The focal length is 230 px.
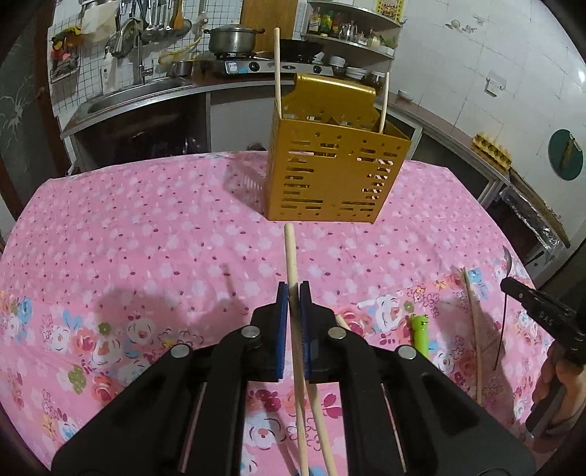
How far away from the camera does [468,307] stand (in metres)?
0.225

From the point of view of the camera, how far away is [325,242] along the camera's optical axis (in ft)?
0.868

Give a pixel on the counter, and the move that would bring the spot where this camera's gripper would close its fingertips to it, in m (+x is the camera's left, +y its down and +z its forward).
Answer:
(146, 227), offset (0.177, -0.043, 0.104)

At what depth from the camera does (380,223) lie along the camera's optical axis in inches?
12.03

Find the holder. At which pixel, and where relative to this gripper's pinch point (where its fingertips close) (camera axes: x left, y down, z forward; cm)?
(329, 172), offset (-4.0, -10.1, 10.6)

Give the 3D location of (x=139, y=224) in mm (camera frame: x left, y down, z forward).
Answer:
(190, -11, 235)

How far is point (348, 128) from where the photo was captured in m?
0.198

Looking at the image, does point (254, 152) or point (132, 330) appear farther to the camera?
point (254, 152)

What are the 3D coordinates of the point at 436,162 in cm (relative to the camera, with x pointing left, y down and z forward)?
(-80.0, -39.7, 102.7)

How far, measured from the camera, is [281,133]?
19.6cm

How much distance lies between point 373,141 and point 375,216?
4.63 inches

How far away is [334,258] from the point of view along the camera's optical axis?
0.251 metres

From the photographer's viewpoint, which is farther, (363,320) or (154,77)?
(154,77)

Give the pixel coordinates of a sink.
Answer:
(139, 95)

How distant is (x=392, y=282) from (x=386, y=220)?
0.105 m

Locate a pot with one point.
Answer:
(232, 38)

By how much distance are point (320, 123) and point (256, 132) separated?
3.416ft

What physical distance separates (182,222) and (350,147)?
208mm

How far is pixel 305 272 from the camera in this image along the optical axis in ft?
0.760

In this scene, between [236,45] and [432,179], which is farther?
[236,45]

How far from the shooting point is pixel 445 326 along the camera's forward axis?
206 millimetres
